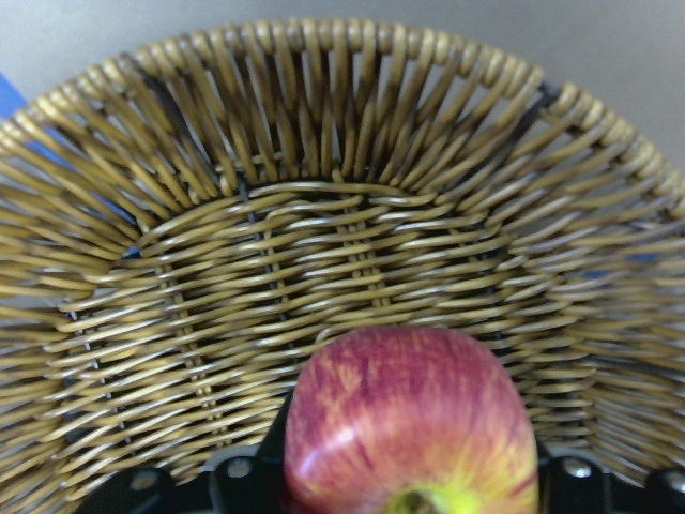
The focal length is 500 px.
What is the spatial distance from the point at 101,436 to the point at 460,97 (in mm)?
170

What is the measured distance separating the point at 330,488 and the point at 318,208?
0.299 feet

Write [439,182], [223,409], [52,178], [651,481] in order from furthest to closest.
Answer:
[223,409]
[439,182]
[52,178]
[651,481]

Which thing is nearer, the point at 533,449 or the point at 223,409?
the point at 533,449

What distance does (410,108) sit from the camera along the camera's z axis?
140mm

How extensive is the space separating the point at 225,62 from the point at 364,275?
0.082 m

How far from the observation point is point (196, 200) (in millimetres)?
166

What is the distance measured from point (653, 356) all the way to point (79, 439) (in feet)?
0.672

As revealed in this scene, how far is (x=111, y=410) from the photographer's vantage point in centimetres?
18.1

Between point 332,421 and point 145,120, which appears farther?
point 145,120

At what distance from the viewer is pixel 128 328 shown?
0.173 metres

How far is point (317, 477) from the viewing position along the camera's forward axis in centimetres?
10.2

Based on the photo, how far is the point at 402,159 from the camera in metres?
0.158

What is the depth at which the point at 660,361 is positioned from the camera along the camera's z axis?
0.551 ft

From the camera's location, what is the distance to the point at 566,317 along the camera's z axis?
0.177 m

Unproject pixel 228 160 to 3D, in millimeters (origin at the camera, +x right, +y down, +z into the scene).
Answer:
(-39, -31, 158)

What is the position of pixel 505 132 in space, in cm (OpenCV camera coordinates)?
(4.2, -3.4, 13.7)

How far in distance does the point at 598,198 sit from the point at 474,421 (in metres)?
0.082

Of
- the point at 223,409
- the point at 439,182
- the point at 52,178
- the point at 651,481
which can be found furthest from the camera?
the point at 223,409

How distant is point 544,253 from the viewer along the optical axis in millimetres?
169

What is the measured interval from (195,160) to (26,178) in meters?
0.046

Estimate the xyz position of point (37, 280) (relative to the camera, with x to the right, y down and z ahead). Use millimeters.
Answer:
(-99, 7, 158)

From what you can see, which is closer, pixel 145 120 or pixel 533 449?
pixel 533 449
